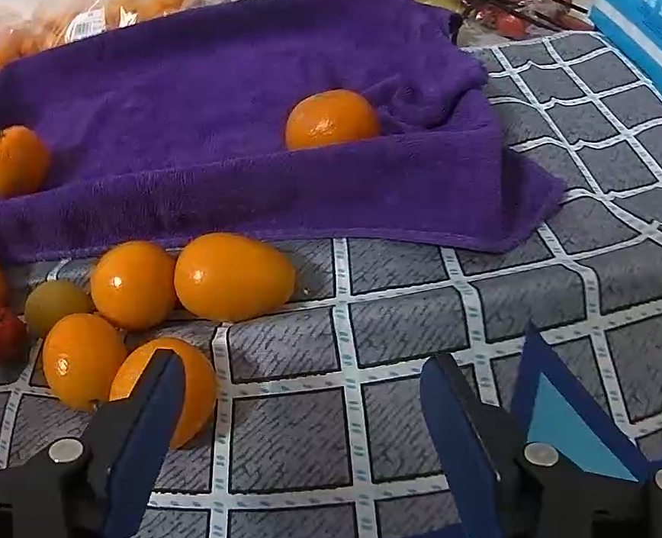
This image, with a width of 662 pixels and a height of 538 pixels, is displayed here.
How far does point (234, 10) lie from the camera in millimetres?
302

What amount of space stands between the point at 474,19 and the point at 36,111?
0.346 m

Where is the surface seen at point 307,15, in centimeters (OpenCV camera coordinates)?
(-1.5, -18.1, 30.3)

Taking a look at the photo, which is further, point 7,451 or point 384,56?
point 384,56

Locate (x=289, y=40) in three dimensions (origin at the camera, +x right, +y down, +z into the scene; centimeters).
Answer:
(-2.8, -16.3, 30.7)

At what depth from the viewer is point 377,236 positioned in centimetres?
18.5

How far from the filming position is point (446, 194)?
174mm

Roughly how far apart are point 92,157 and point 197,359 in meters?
0.171

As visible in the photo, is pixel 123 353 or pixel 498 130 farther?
pixel 498 130

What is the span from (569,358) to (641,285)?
39 millimetres

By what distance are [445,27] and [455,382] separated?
24.9 cm

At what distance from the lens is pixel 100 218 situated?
0.180 metres

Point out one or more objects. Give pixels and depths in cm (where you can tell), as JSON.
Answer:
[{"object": "purple towel", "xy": [178, 101], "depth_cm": 27.3}, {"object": "orange", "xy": [188, 393]}]

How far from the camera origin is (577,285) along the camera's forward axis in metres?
0.143

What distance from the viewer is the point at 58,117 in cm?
28.7

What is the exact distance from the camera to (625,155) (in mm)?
207

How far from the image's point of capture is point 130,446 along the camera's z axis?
7.6cm

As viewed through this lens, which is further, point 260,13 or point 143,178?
point 260,13
